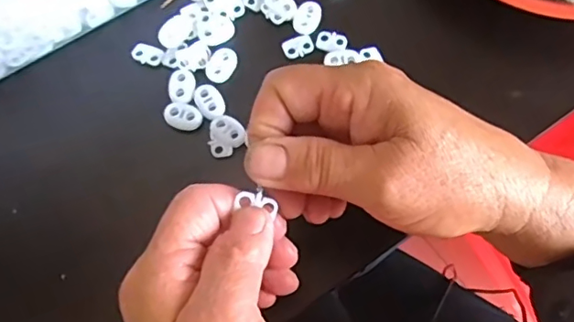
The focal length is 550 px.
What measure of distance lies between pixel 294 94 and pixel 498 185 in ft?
0.30

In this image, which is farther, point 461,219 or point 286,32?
point 286,32

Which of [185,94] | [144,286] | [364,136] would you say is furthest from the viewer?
[185,94]

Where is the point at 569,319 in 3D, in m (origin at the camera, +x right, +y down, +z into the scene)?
(0.111, 0.062, 0.202)

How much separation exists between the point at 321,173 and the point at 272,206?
0.03 meters

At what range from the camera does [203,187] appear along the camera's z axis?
0.757ft

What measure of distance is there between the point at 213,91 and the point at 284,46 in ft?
0.17

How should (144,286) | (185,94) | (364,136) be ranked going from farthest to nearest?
(185,94) > (364,136) > (144,286)

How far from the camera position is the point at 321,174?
218mm

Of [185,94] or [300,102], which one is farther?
[185,94]

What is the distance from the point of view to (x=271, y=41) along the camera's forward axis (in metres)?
0.35

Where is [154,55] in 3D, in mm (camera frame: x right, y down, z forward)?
(-81, -65, 351)

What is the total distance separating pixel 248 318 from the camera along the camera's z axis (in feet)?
0.64

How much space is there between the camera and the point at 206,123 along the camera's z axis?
333mm

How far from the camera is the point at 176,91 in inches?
13.35

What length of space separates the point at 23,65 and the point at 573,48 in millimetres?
341

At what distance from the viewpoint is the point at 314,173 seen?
0.718 ft

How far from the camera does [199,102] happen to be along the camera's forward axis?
335mm

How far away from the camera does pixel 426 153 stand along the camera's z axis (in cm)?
20.7

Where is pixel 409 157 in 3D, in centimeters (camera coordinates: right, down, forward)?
(4.7, -0.1, 20.8)

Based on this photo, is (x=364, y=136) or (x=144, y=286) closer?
(x=144, y=286)

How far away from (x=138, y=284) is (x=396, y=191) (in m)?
0.10

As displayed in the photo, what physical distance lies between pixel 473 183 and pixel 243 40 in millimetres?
191
